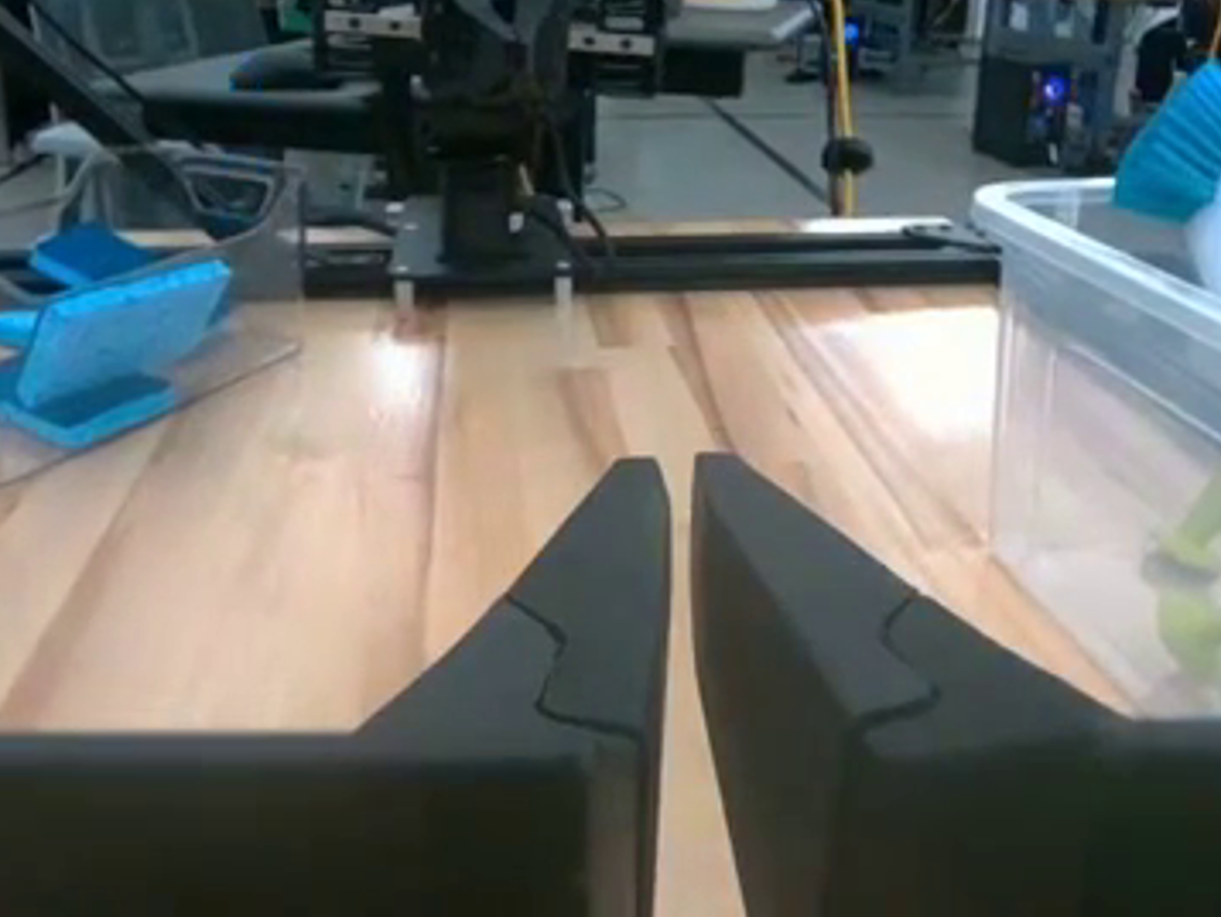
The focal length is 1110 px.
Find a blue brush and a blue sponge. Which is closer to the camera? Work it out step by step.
Blue brush: at (1205, 155), depth ≈ 40.7 cm
Blue sponge: at (80, 254), depth ≈ 65.3 cm
Compare the depths: 40.7 < 65.3
Answer: blue brush
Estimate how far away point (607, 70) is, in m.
0.609
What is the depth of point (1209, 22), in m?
4.320
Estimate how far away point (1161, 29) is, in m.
4.709
